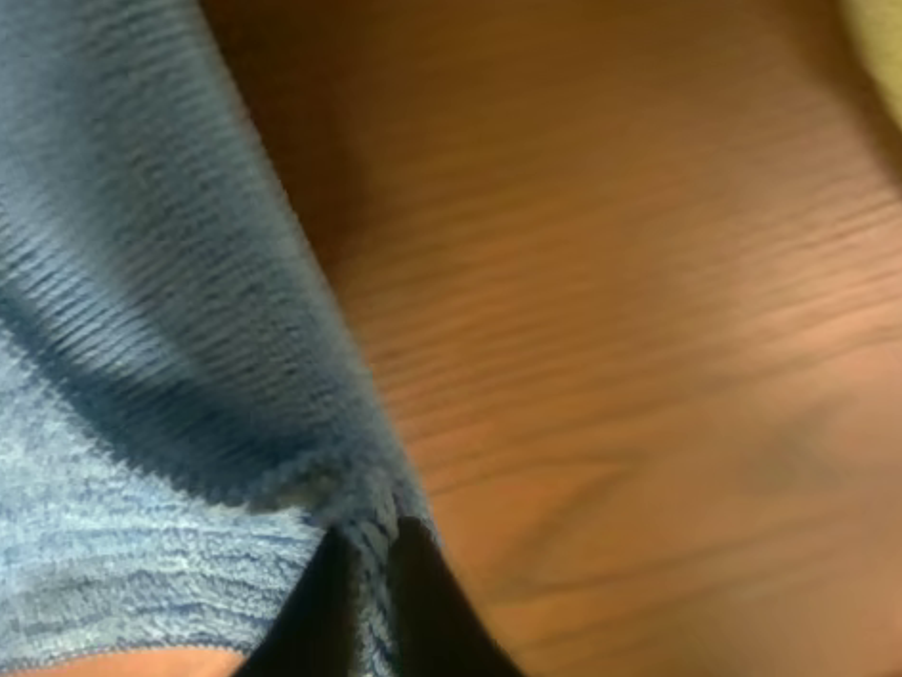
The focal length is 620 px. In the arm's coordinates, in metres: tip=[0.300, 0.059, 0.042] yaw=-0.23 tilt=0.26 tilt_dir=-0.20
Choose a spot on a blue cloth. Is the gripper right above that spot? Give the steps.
Blue cloth: at (77, 436)
Where the gripper would land: (312, 411)
Gap right in the picture ≈ -0.049 m
Gap up in the picture ≈ 0.000 m
Picture right, in the arm's axes = (cos(yaw), sin(yaw)) = (cos(-0.23), sin(-0.23)) = (0.974, -0.228)
Picture up, in the arm's axes = (-sin(yaw), cos(yaw)) = (0.228, 0.974)
Move = gap right × picture right + gap up × picture up = -0.049 × (0.974, -0.228) + 0.000 × (0.228, 0.974) = (-0.048, 0.011) m
Target = tip + move = (0.300, 0.059) + (-0.048, 0.011) = (0.252, 0.070) m
Distance to move = √((-0.048)² + 0.011²) = 0.049 m
Lined up (within 0.02 m)? 0.049 ≥ 0.02, so no
